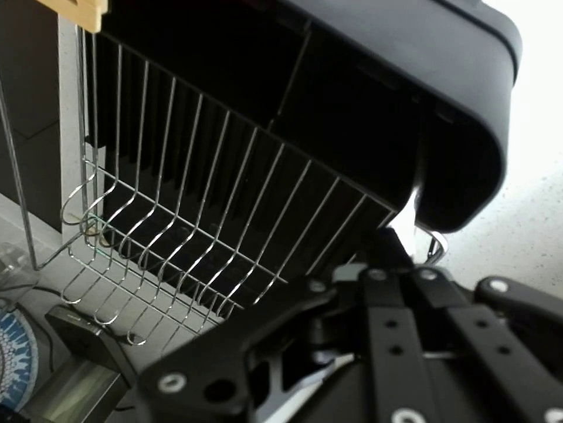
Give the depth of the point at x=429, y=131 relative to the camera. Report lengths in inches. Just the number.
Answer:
7.0
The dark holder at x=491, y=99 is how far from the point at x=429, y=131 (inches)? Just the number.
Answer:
1.1
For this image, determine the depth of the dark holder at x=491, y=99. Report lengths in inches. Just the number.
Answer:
6.9
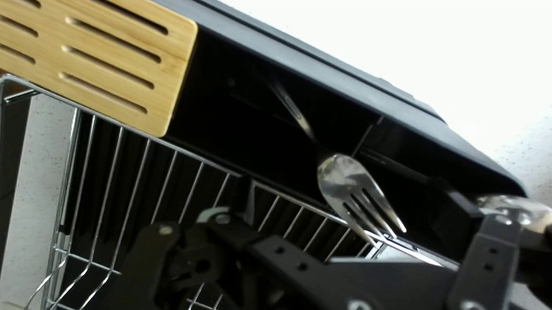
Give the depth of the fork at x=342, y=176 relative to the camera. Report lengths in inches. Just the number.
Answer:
6.9
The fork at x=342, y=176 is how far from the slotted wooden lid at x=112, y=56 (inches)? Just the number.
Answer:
5.1
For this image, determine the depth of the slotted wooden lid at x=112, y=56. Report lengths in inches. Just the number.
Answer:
5.9
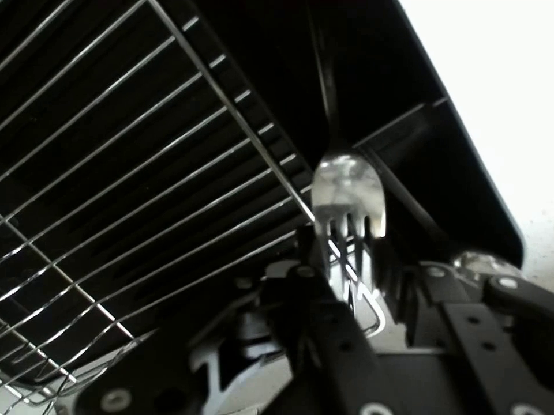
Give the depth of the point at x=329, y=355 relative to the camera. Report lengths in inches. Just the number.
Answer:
3.3
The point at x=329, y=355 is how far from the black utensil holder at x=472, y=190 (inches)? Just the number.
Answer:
4.8
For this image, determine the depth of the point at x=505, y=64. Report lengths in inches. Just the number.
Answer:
12.9
